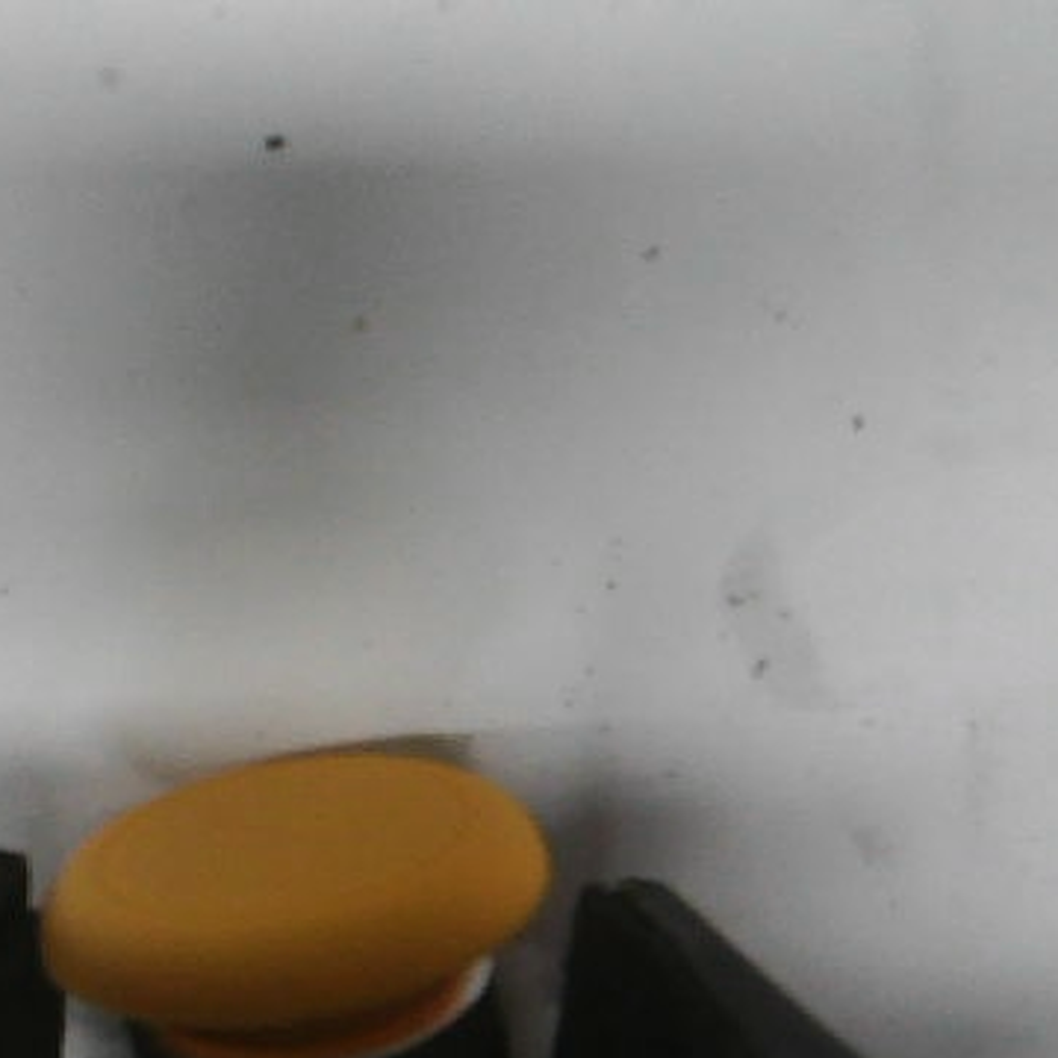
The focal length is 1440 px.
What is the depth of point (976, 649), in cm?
12.9
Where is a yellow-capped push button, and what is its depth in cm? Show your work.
Pixel: (290, 912)
Endpoints: (63, 984), (542, 834)
Apparent size = sqrt((542 - 63)^2 + (984 - 834)^2) = 502 px
True size: about 3.8 cm
Distance = focal length * true size / apparent size = 1440 * 3.8 / 502 = 10.9 cm
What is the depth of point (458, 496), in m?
0.12
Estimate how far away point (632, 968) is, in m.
0.11
